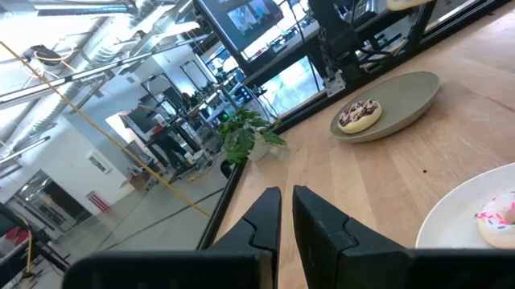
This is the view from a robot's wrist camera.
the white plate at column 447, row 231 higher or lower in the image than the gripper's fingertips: lower
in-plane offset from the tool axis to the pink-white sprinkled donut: 6.9 in to the right / 2.6 in down
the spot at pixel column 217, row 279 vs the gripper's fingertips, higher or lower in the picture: lower
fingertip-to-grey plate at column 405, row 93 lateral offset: 9.8 in to the right
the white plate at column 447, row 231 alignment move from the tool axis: 6.1 in to the right / 3.6 in down
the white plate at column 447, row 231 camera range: 9.0 in
